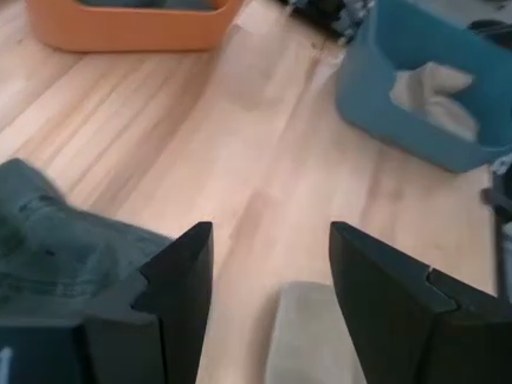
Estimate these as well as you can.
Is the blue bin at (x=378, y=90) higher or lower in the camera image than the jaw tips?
Higher.
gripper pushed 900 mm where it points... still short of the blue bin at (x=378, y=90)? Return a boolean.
False
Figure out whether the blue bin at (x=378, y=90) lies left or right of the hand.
Right.
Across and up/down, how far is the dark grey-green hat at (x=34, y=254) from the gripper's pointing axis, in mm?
Left: 175 mm / down: 110 mm.
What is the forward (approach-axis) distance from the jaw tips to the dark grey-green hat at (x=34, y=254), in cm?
17.0 cm.
